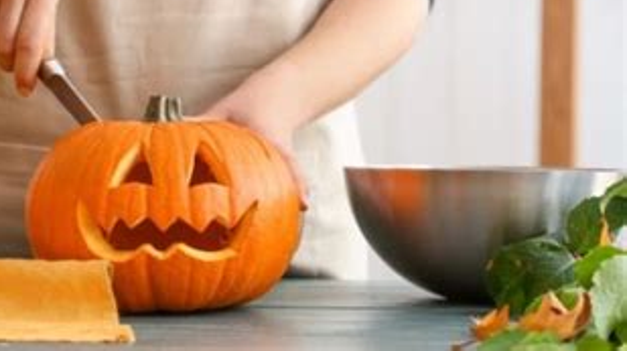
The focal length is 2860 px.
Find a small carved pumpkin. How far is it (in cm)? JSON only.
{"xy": [169, 209], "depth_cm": 226.3}
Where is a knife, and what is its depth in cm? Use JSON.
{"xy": [65, 92], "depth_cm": 241.2}
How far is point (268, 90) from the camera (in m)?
2.505
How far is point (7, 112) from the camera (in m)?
2.702
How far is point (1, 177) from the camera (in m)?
2.690
